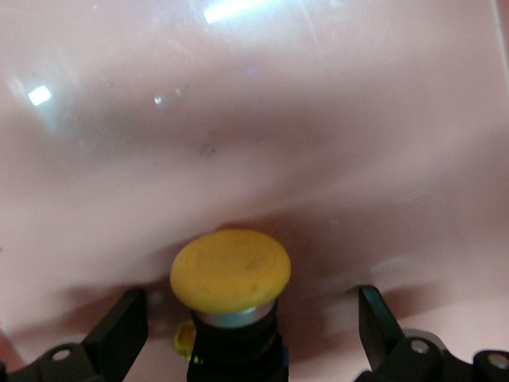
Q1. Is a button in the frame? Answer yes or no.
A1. Yes.

